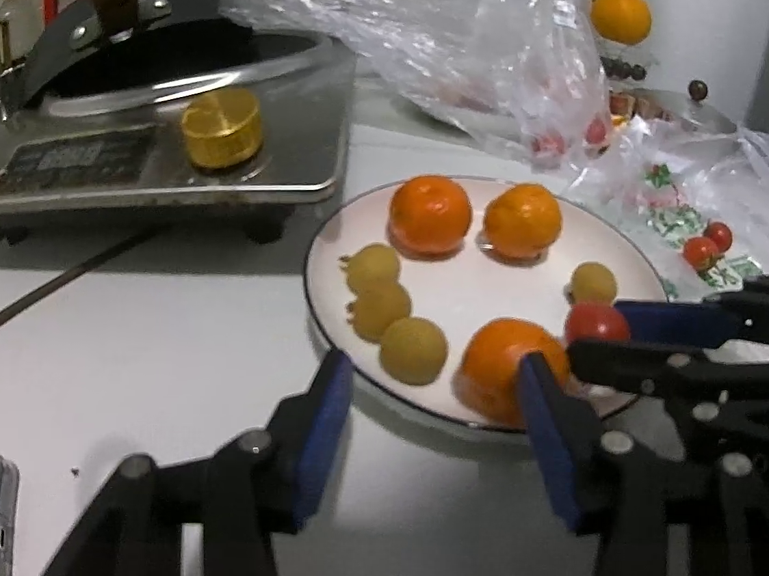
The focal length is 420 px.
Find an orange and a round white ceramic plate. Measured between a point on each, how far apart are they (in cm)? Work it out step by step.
Orange: pixel (432, 209), depth ~ 21.2 cm
Round white ceramic plate: pixel (469, 289), depth ~ 21.6 cm
Gap in the image plane ~ 4.5 cm
Depth gap = 21.6 - 21.2 = 0.4 cm
Total distance = sqrt(gap in the image plane**2 + depth gap**2) = sqrt(4.5**2 + 0.4**2) = 4.5 cm
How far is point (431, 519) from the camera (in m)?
0.125
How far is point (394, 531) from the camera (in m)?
0.120
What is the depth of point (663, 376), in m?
0.110
